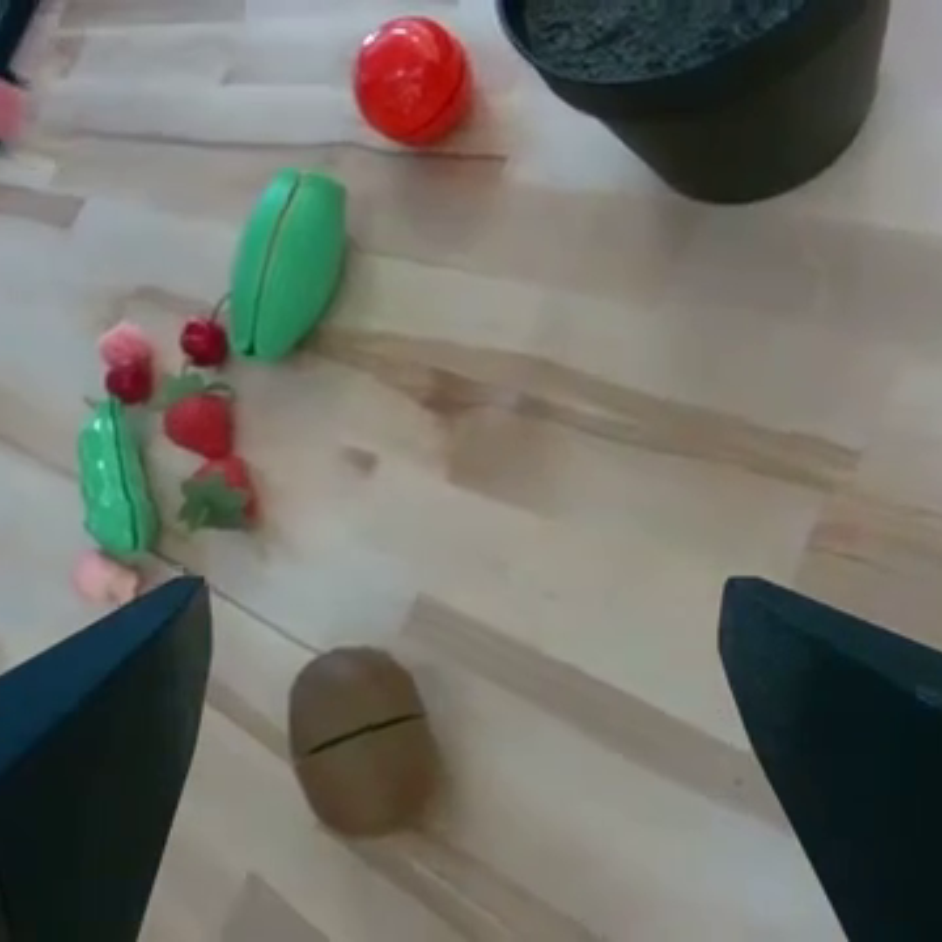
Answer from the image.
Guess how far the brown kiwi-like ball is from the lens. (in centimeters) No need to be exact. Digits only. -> 28
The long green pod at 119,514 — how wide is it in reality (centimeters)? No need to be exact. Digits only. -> 3
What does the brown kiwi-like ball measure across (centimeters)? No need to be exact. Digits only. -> 5
